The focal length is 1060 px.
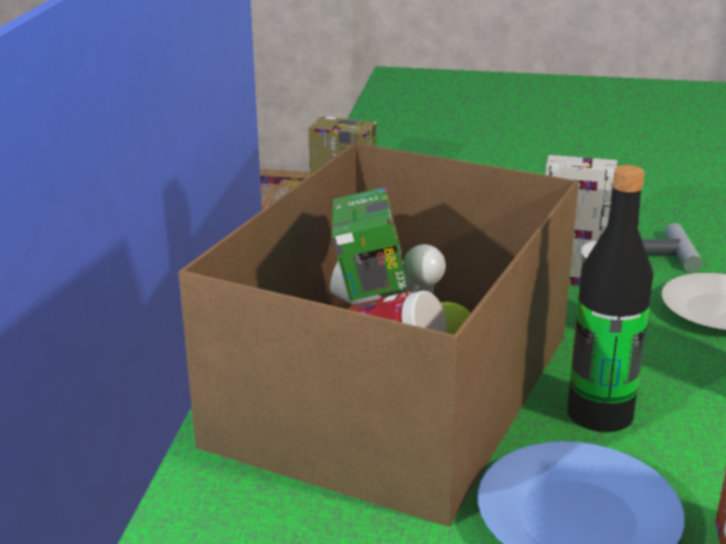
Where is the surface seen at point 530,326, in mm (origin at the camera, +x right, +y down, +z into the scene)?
(189, 61, 1200)

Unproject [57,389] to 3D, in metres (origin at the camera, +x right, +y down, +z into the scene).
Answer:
(-0.446, 0.172, 1.560)

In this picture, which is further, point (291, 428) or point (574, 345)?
point (574, 345)

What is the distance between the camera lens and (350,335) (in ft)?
3.310

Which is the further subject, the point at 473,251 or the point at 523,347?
the point at 473,251

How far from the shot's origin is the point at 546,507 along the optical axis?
107.7 cm

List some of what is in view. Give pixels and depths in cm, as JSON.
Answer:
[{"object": "plate", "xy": [579, 504], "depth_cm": 108.2}, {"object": "bottle", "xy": [611, 315], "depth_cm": 112.6}, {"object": "box", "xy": [367, 243], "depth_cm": 114.3}]

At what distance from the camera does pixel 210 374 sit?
1.114 m

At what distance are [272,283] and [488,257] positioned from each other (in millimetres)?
294

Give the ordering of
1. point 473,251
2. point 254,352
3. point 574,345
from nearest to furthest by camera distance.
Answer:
point 254,352, point 574,345, point 473,251

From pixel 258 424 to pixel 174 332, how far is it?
3.240 ft

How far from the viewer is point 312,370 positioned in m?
1.049

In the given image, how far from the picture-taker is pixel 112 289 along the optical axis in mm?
1740

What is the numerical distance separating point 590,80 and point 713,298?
98.7 centimetres

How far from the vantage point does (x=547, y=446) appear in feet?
3.734

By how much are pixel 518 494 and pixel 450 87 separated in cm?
135.4

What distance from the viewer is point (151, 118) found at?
6.085 feet

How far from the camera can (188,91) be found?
203.9 centimetres
